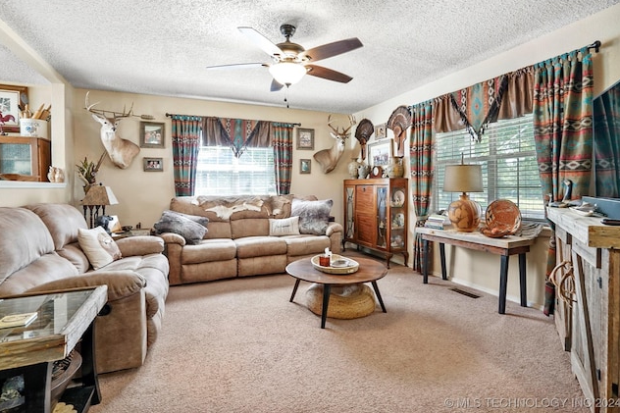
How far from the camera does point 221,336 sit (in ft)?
8.09

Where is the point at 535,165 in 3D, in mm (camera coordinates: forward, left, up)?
(3045, -2182, 400)

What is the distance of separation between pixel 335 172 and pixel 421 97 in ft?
6.98

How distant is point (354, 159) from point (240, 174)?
213 cm

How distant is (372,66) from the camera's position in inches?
140

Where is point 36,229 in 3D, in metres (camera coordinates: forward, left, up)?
(2.27, 1.97, -0.16)

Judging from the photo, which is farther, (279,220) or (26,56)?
(279,220)

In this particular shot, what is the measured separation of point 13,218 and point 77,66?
7.53 feet

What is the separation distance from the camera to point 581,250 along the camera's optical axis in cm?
167

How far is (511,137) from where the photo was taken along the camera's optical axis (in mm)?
3249

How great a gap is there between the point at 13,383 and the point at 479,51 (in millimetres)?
4210

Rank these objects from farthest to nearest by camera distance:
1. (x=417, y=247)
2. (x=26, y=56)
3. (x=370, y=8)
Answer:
(x=417, y=247) → (x=26, y=56) → (x=370, y=8)

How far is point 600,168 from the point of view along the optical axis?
7.05 feet

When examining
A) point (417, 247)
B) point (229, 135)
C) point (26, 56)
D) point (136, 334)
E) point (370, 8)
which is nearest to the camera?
point (136, 334)

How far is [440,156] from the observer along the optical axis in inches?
161

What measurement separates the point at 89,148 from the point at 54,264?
111 inches

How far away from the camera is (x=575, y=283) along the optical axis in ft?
5.89

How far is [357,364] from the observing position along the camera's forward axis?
2.06 meters

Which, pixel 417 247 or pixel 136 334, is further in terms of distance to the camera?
pixel 417 247

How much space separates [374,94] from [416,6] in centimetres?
234

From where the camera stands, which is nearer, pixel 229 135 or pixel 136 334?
pixel 136 334

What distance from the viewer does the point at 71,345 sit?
1.11 m

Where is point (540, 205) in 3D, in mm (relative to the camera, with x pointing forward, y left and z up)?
(3036, -2223, 10)
